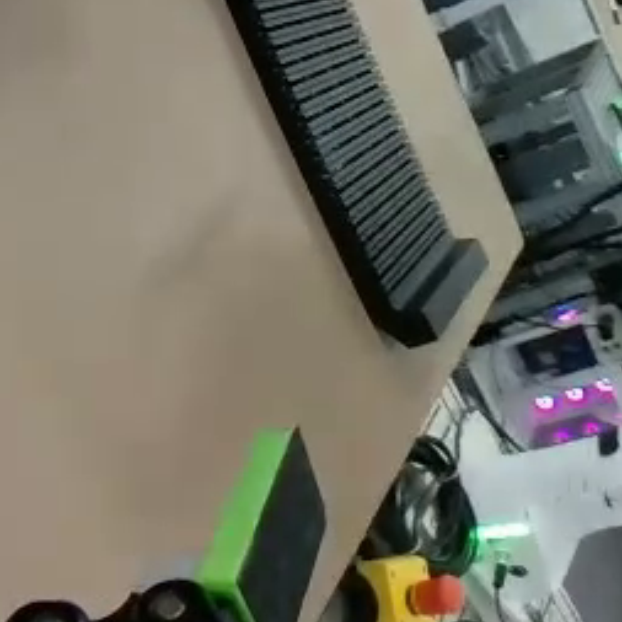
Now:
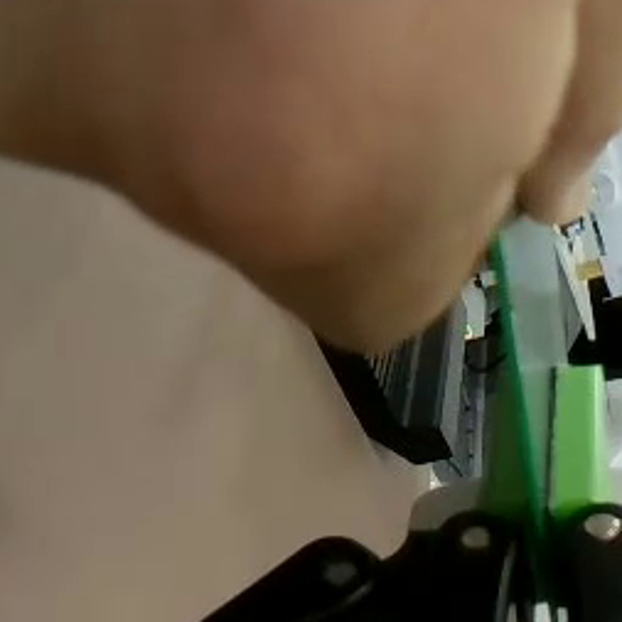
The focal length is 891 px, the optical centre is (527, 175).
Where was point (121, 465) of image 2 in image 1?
[132, 213]
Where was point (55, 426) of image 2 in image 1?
[89, 167]
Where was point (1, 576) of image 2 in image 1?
[29, 216]
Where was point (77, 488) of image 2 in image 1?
[95, 205]
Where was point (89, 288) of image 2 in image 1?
[133, 114]
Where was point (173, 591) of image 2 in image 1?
[150, 300]
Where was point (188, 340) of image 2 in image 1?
[204, 175]
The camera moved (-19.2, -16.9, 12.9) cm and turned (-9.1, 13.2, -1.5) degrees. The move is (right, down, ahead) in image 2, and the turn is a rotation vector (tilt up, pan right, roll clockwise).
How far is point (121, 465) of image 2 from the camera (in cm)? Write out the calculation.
Match in image 1: (132, 213)
Lens distortion: too large to triangulate
Depth by eye: about 30.1 cm
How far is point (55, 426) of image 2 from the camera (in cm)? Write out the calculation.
Match in image 1: (89, 167)
Lens distortion: too large to triangulate
Depth by eye: about 27.0 cm
